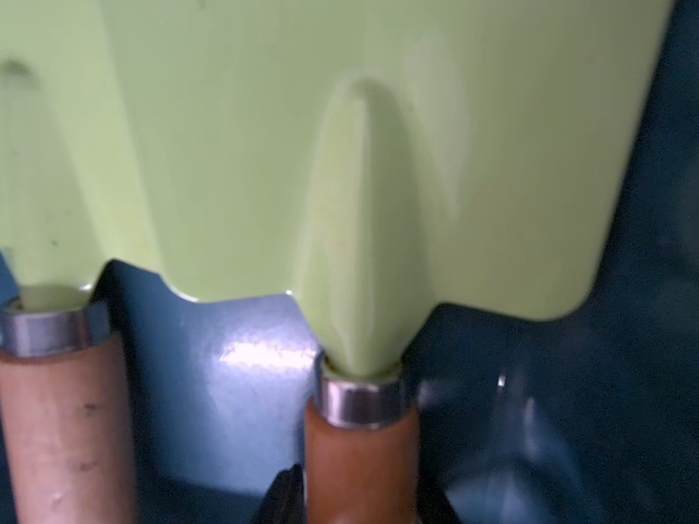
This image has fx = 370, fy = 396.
1. In this picture, how far from the camera is point 382,494 (m)?
0.062 m
2. What depth would a depth sensor at the camera report for point 37,493 (m)?
0.079 m
3. Less than 0.07 m from the camera: is that where point 147,372 is?
No
4. Point 562,437 closer than 0.1 m to the lens?
Yes
5. Taking depth into account, what's the distance between point 147,372 and point 135,197 (m)?
0.052 m
6. So how far away from us is point 13,140 in this picture (m)?
0.064 m
7. Find the distance between point 102,400 and the camera. In m, please.
0.081 m
